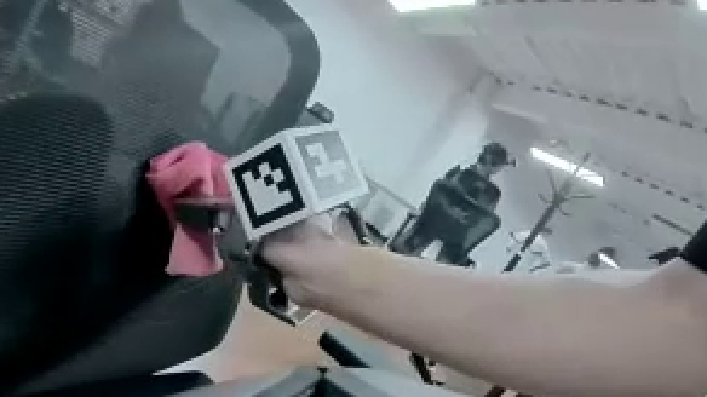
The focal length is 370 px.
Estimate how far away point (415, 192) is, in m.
4.446
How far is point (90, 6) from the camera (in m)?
0.257
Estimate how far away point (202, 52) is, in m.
0.359
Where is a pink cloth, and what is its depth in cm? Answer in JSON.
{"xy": [190, 173], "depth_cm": 35.8}
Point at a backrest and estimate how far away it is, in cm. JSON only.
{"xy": [64, 32], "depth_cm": 24.5}
